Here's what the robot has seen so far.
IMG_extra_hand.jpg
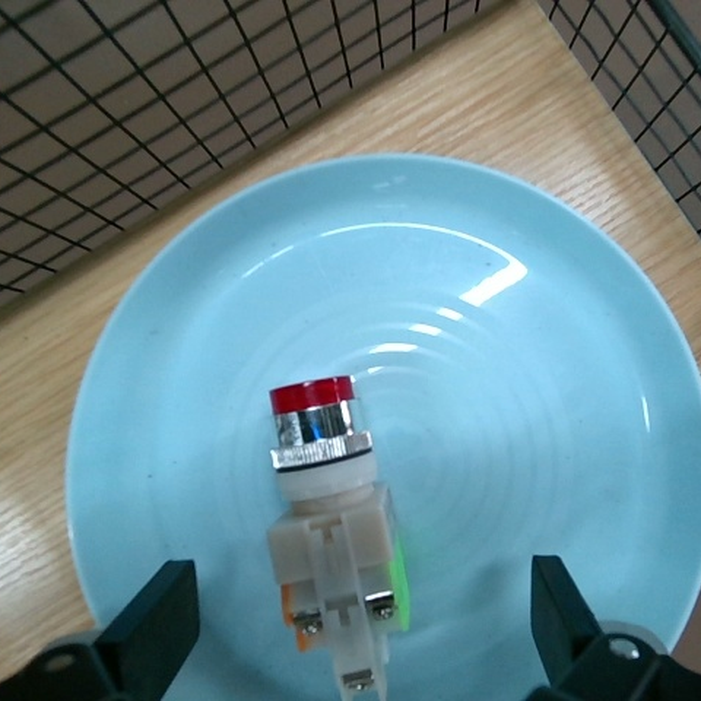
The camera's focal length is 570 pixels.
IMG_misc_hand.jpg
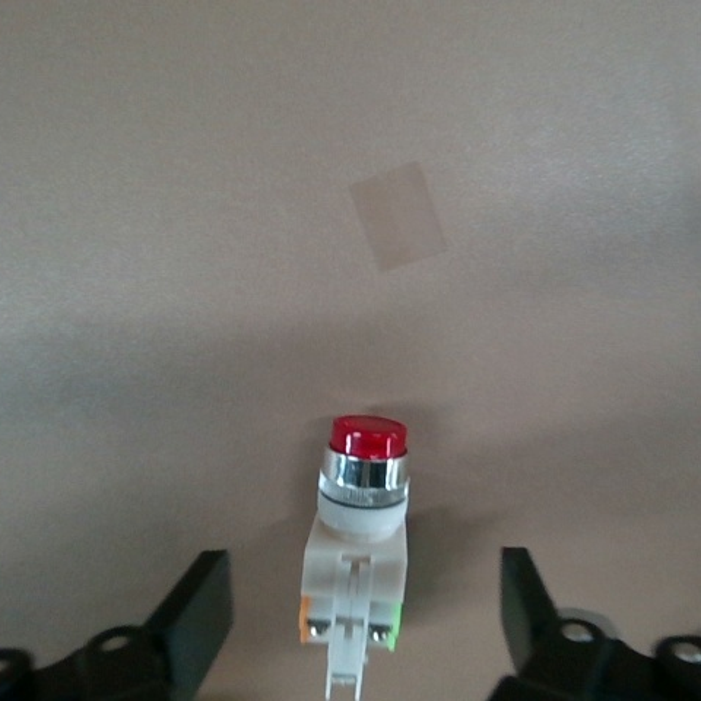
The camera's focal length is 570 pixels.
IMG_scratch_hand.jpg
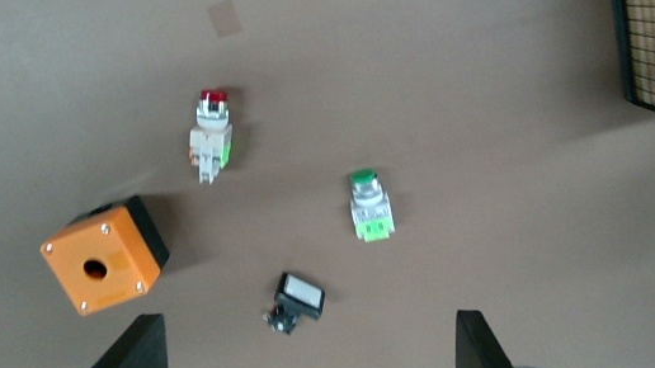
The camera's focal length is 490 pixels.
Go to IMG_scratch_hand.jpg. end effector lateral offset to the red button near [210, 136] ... Left: 4 inches
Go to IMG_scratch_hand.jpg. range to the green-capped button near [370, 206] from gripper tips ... 12 inches
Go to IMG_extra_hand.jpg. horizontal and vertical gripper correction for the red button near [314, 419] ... Left: 1 inch, up: 2 inches
